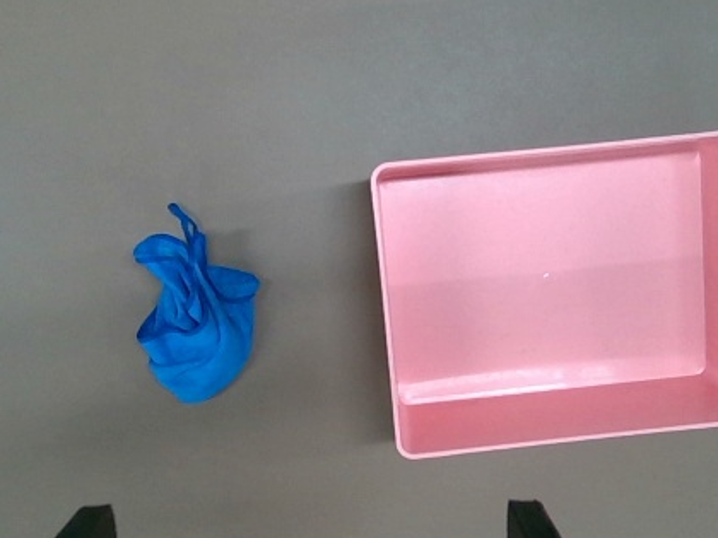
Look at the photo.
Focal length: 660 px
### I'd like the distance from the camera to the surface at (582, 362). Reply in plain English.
About 63.6 cm.

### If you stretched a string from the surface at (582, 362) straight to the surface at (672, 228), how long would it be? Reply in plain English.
15.2 cm

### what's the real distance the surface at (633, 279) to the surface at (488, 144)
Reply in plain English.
19.0 cm or so.

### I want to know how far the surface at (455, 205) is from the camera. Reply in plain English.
Close to 61.2 cm.

